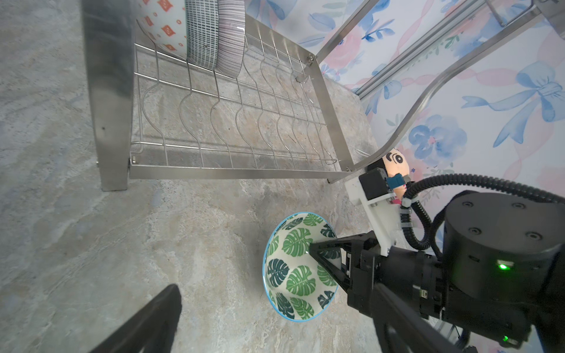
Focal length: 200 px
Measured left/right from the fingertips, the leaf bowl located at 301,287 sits 35 mm right.
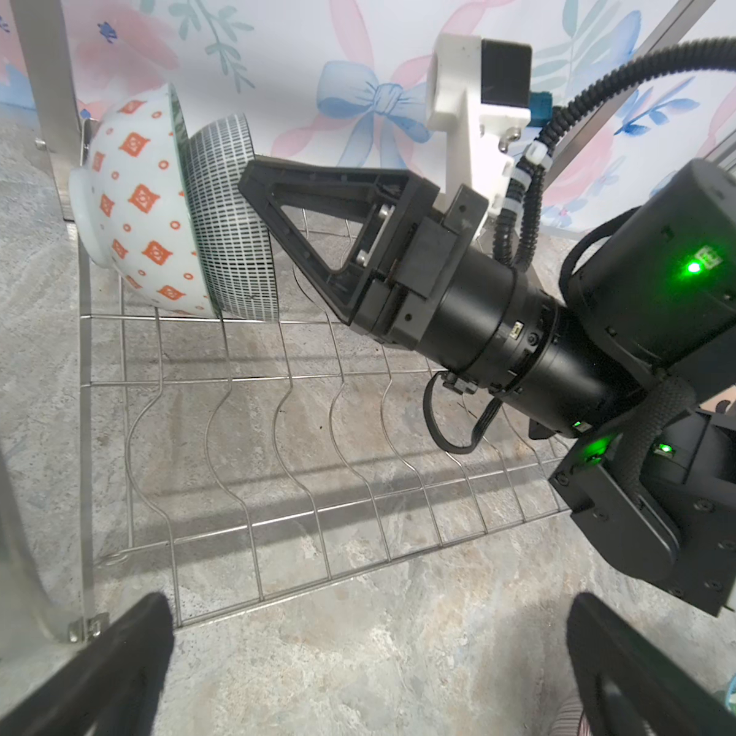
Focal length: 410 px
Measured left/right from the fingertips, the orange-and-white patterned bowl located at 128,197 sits 110 mm left.
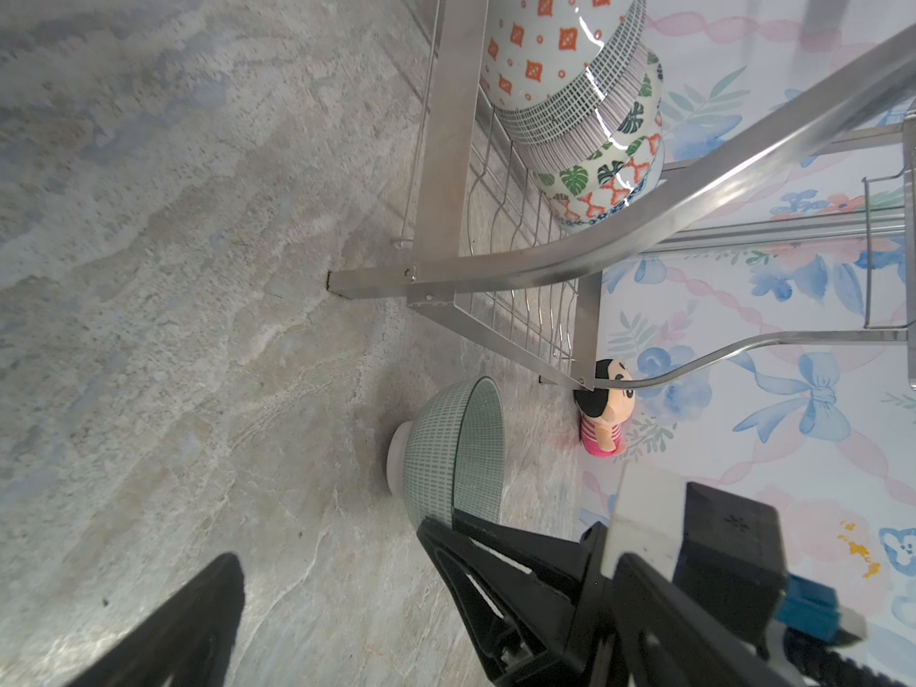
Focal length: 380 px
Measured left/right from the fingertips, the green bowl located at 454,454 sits 13 mm right.
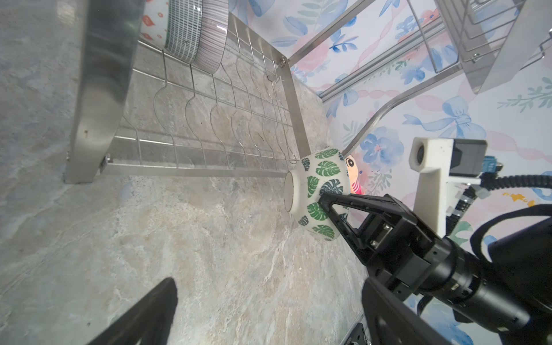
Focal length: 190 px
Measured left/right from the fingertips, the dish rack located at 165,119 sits 150 mm left.
